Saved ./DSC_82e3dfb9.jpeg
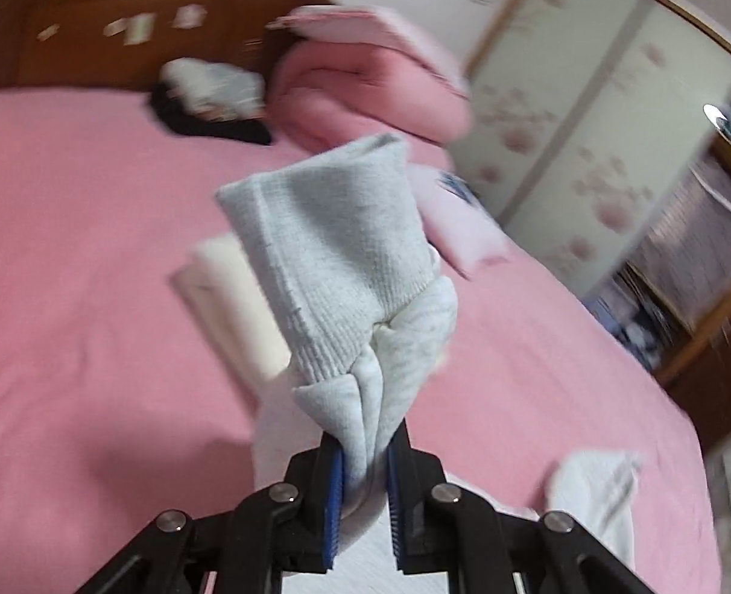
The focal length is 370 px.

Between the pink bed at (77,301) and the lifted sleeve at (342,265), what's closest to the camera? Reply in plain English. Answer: The lifted sleeve is nearer.
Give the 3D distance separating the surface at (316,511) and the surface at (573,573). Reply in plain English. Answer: Close to 57 millimetres.
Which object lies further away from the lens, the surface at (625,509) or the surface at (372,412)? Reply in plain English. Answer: The surface at (625,509) is more distant.
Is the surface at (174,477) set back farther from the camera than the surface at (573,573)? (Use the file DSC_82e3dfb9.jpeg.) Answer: Yep
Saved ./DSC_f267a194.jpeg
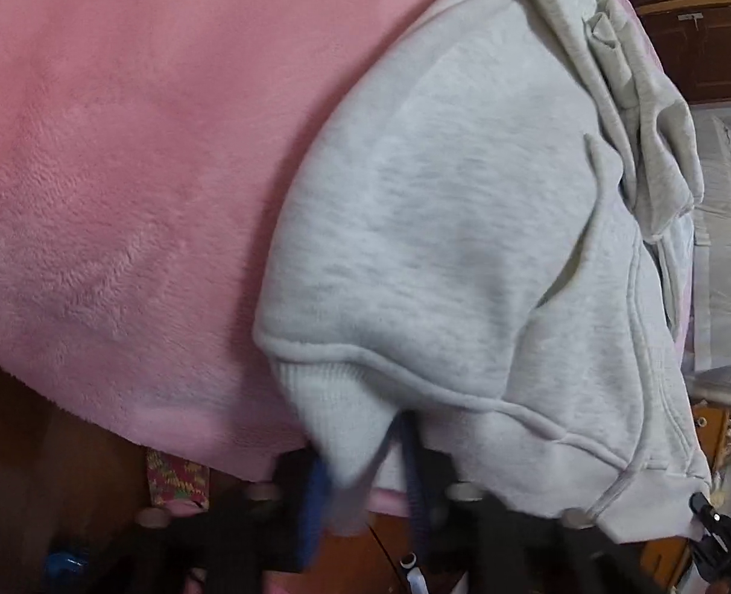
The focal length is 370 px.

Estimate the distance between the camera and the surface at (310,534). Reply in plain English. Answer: Its depth is about 66 millimetres.
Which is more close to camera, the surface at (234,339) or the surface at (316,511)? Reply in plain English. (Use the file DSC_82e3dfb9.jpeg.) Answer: The surface at (316,511) is closer.
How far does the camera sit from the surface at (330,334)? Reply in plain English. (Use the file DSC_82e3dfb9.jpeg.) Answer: Approximately 104 millimetres.
